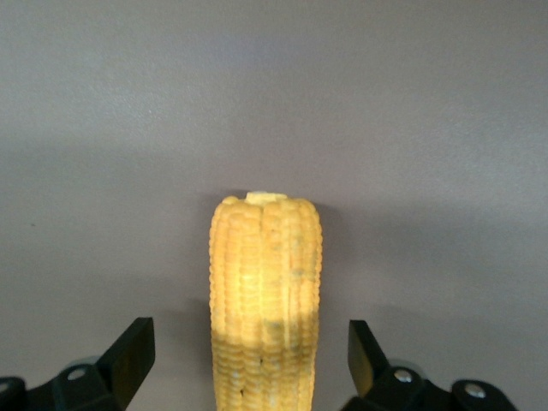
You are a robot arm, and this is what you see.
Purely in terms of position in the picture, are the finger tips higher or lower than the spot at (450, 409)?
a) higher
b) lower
a
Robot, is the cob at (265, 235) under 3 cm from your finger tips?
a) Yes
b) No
b
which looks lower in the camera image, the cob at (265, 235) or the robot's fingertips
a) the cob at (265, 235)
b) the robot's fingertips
b
